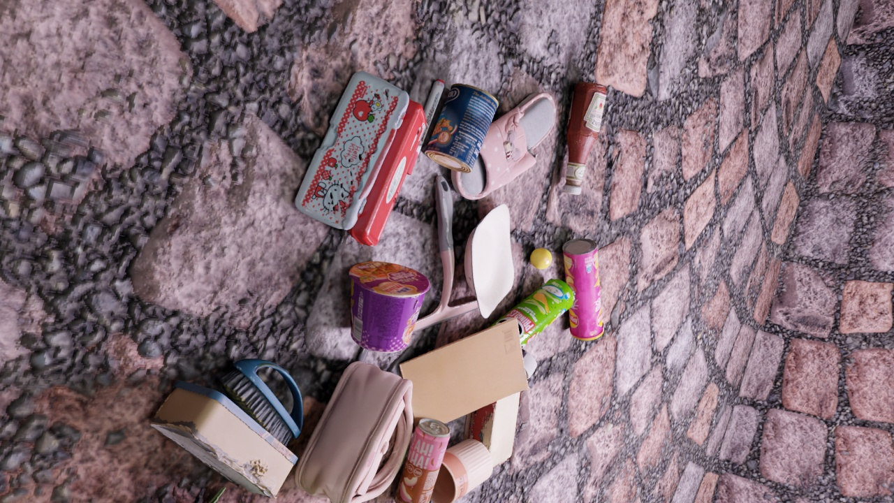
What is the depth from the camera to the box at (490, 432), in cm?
117.9
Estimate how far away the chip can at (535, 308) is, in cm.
118.7
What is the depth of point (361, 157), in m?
0.79
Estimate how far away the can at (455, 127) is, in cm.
94.0
